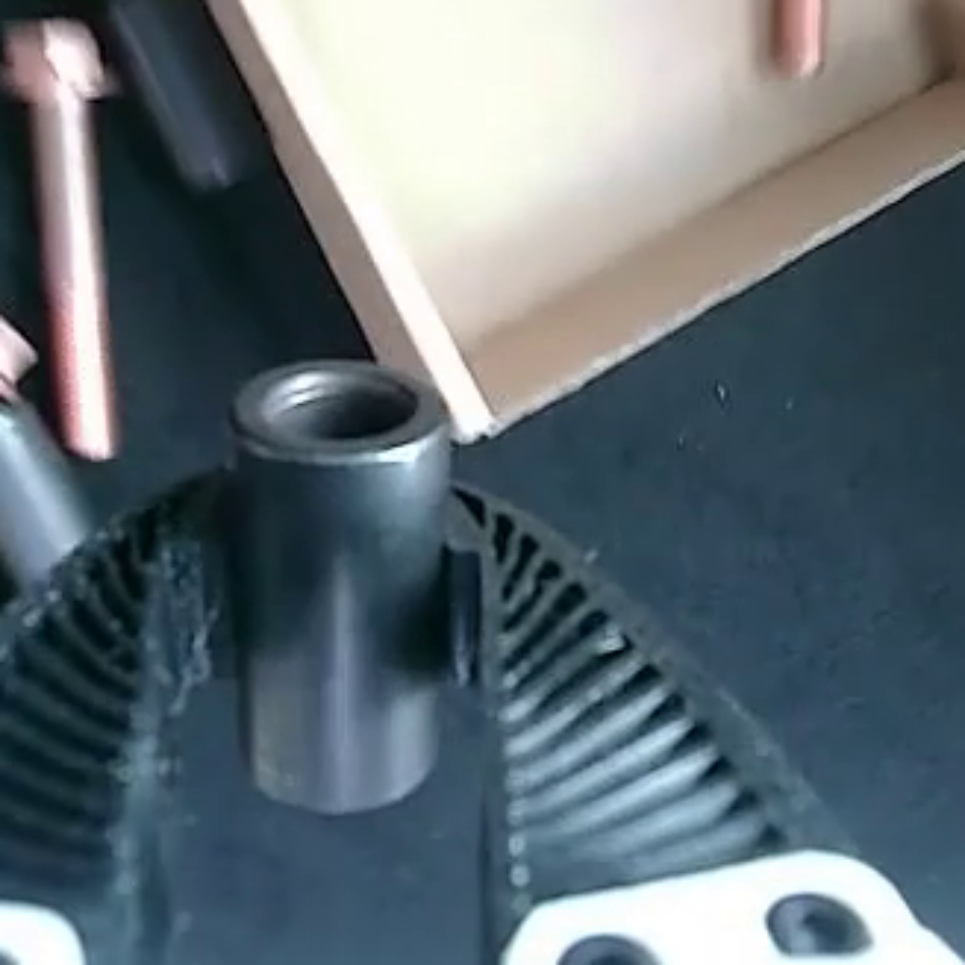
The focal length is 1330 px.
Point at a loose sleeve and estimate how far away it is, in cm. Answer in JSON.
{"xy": [175, 80], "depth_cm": 23.0}
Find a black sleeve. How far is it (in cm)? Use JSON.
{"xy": [333, 645], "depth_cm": 11.6}
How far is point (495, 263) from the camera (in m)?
0.269
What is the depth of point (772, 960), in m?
0.074
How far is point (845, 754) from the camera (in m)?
0.318
